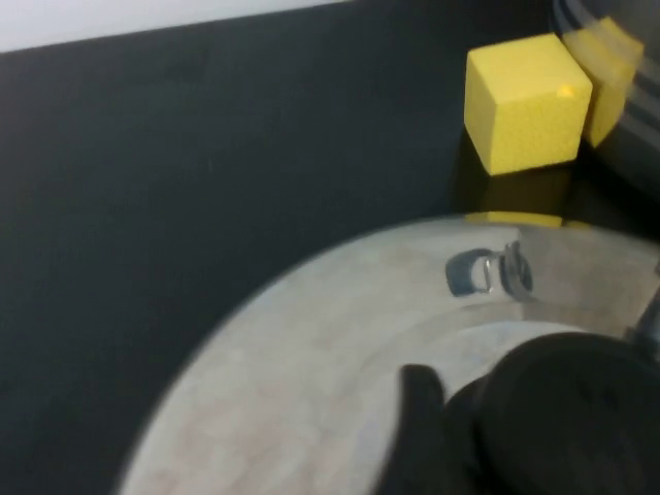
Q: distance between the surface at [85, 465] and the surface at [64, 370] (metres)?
Approx. 0.035 metres.
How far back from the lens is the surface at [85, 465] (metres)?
Approx. 0.179 metres.
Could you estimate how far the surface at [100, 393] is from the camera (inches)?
Approx. 7.7 inches.
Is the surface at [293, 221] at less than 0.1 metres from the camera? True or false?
False.
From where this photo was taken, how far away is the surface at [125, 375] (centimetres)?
Approx. 19.8 centimetres.
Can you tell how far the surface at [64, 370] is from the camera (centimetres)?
Approx. 20.1 centimetres.
